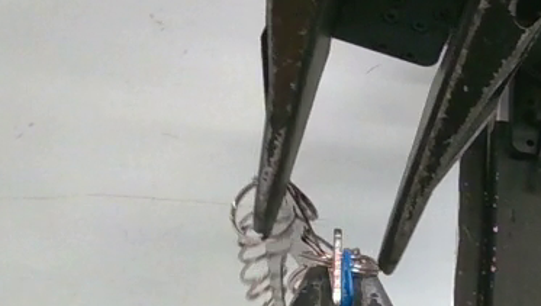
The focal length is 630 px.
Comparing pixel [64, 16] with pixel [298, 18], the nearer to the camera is pixel [298, 18].
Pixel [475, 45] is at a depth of 151 millimeters.
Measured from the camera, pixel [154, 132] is 521 millimeters away.
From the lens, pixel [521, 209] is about 459 millimeters away.
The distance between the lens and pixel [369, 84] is 530 millimeters.
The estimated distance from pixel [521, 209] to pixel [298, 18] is 361 millimeters.
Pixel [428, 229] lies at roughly 463 millimeters from the camera.
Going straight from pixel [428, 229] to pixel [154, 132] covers 232 millimeters.
